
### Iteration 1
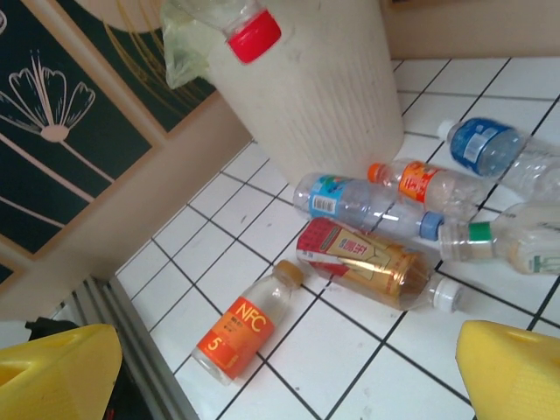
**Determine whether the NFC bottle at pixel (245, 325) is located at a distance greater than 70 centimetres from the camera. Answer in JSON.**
{"value": false}


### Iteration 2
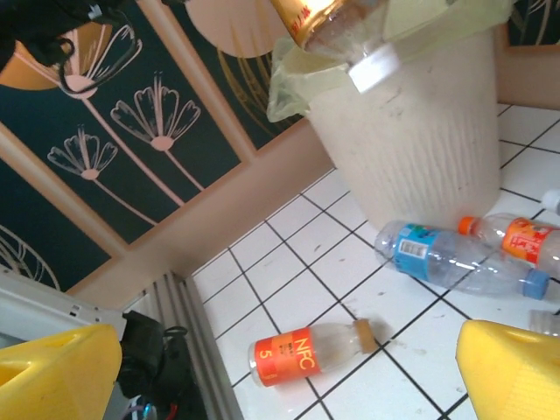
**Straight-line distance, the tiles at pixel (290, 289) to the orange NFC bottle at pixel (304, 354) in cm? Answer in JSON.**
{"value_cm": 17.3}

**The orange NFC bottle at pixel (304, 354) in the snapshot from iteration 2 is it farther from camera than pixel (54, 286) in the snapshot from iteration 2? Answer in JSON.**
{"value": false}

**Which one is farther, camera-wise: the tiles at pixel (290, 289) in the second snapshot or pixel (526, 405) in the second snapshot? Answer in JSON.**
{"value": "tiles at pixel (290, 289) in the second snapshot"}

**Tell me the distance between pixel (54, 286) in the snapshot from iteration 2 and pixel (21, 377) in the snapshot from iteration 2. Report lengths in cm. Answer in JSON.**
{"value_cm": 77.9}

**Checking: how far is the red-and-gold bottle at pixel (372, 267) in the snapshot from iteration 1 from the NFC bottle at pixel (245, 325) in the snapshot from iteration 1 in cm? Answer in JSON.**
{"value_cm": 15.4}

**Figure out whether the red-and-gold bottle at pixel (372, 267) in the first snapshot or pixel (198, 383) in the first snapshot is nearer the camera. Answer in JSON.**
{"value": "red-and-gold bottle at pixel (372, 267) in the first snapshot"}

